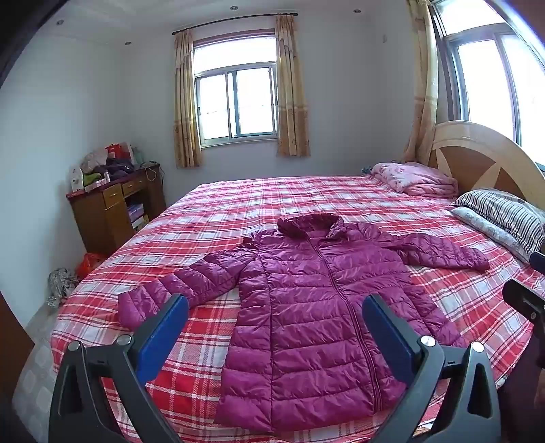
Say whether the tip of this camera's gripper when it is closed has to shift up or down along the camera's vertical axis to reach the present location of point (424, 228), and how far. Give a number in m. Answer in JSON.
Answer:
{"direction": "up", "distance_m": 0.058}

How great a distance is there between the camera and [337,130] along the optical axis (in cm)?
220.5

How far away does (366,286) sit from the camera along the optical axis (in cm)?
41.2

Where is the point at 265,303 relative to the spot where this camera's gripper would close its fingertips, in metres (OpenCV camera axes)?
(-0.017, 0.098, 0.260)

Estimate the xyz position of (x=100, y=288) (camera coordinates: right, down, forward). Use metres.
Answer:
(-0.504, 0.155, 0.439)

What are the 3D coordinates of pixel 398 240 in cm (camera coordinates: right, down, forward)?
(38.5, 1.7, 57.1)

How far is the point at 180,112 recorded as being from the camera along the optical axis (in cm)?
200.8

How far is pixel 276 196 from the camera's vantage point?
3.728 feet

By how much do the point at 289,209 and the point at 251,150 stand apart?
1696 millimetres

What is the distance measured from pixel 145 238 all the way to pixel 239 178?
187.1cm

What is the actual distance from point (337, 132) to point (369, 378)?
8.275 feet

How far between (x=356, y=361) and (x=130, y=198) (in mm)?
2520

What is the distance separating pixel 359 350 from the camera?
28.2 centimetres

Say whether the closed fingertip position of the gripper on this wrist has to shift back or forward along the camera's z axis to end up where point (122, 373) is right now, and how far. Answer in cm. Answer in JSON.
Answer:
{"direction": "back", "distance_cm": 8.5}

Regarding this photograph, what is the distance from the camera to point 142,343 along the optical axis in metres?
0.064

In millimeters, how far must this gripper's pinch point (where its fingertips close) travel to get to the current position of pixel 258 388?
221

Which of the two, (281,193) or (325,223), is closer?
(325,223)

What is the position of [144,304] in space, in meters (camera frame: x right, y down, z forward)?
(-0.280, 0.151, 0.373)

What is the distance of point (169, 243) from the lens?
69.4cm

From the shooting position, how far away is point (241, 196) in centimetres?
118.5

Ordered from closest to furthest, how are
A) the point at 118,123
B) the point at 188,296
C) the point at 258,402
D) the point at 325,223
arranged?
1. the point at 258,402
2. the point at 188,296
3. the point at 325,223
4. the point at 118,123

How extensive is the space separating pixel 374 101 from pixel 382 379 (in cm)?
282.2

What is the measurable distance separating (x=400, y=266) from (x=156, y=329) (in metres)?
0.534

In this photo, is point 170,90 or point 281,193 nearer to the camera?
point 281,193

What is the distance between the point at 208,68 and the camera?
1905 mm

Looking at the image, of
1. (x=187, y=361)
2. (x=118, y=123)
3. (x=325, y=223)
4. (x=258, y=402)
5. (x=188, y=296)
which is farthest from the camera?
(x=118, y=123)

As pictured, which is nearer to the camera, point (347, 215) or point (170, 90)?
point (347, 215)
